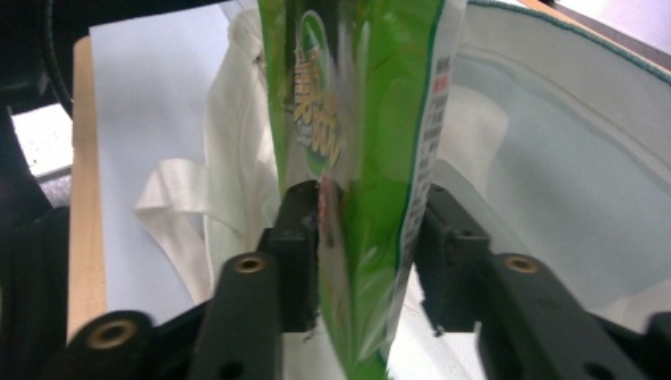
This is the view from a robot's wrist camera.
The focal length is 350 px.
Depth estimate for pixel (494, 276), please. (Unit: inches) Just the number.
3
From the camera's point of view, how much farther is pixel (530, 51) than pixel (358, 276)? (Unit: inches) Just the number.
3
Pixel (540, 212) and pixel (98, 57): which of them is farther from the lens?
pixel (98, 57)
